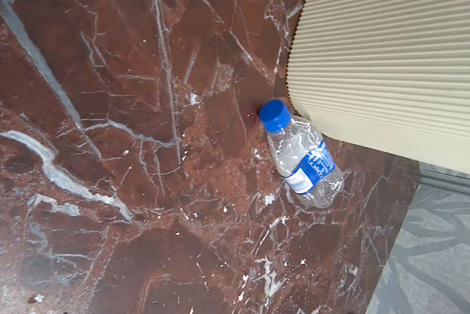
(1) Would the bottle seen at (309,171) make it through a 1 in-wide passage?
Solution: No.
